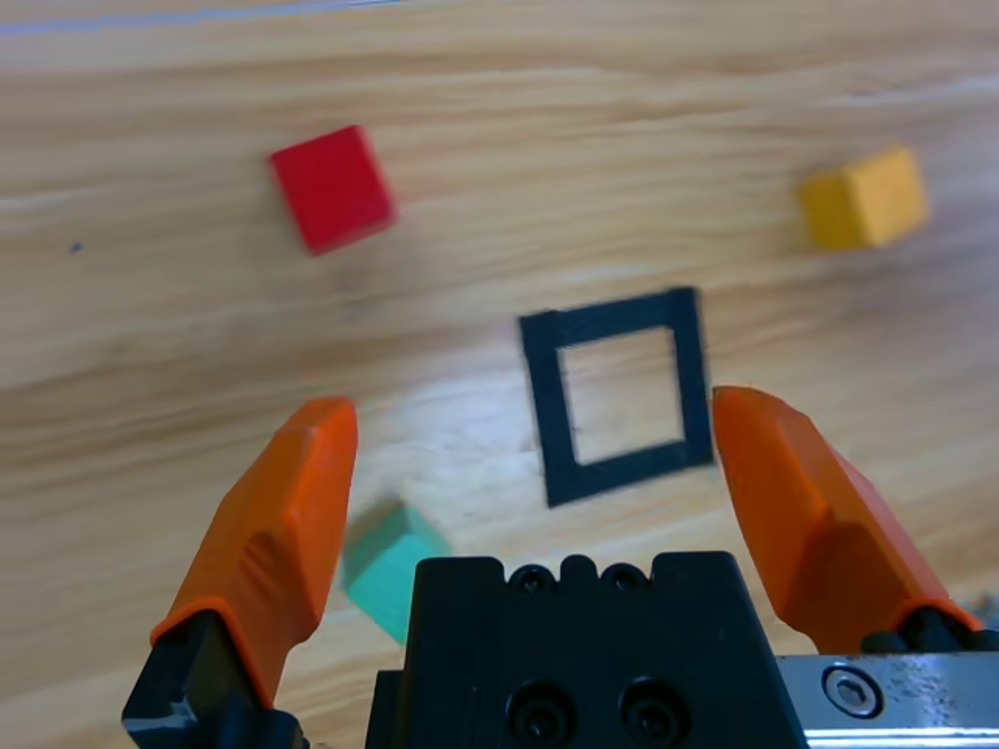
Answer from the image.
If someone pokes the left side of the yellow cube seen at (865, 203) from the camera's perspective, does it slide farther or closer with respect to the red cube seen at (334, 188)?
farther
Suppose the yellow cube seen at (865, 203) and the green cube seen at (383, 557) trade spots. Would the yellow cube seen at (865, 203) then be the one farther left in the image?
yes
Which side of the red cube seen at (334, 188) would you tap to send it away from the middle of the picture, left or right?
right
